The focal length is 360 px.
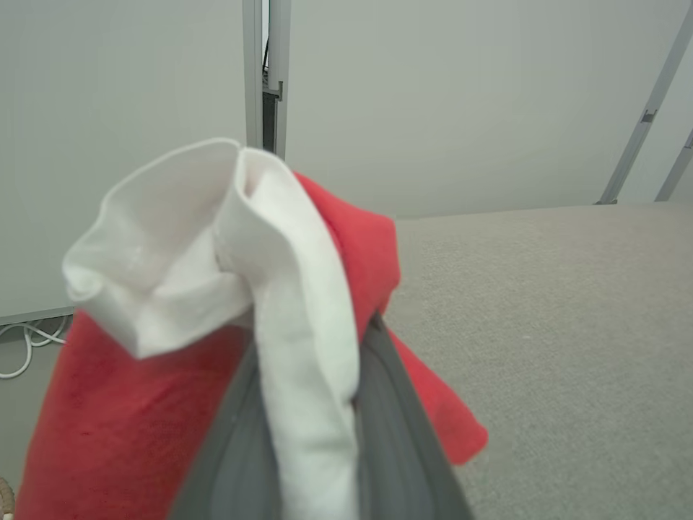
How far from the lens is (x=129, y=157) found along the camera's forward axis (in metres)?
0.572

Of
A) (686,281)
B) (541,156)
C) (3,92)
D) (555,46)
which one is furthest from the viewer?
(541,156)

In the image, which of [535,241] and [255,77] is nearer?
[535,241]

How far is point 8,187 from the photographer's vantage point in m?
0.517

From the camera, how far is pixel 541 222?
0.478 m

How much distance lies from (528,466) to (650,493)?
0.065 m

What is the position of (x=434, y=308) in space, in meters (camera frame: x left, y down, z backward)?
(-0.075, 0.042, -0.312)

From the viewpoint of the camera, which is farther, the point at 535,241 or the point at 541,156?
the point at 541,156

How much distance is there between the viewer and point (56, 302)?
64.3 cm

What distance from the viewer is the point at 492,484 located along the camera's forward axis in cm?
19.4

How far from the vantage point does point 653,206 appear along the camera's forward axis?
22.21 inches

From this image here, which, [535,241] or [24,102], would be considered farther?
[24,102]

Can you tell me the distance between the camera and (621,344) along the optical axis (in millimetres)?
289

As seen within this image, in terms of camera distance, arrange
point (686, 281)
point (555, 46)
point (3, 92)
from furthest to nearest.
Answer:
point (555, 46) > point (3, 92) > point (686, 281)

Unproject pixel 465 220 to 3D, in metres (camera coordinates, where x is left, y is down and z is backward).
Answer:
(-0.156, -0.052, -0.476)

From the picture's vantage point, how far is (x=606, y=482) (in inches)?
7.69

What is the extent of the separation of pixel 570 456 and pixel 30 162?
754 millimetres

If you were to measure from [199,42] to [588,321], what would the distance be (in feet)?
2.074

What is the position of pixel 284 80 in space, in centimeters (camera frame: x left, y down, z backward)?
(11.1, -32.0, -61.5)

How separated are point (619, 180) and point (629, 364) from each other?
1.149 metres

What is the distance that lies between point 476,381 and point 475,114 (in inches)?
28.77

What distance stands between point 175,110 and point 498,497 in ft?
2.125

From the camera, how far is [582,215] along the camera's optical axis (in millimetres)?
507
